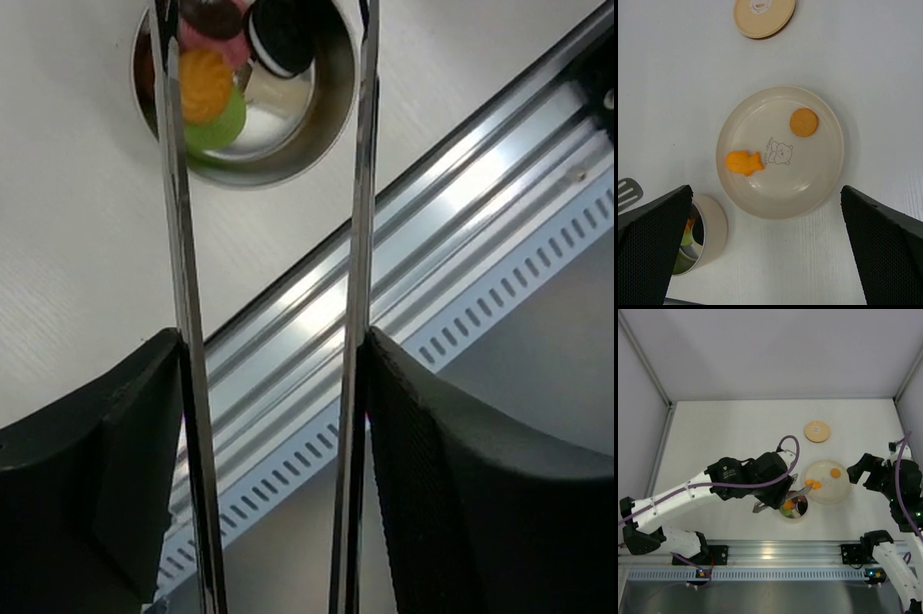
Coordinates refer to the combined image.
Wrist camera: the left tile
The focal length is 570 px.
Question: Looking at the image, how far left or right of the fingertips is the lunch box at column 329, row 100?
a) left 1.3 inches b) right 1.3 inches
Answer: b

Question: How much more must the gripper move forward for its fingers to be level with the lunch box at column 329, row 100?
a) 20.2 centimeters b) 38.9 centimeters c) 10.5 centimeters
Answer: a

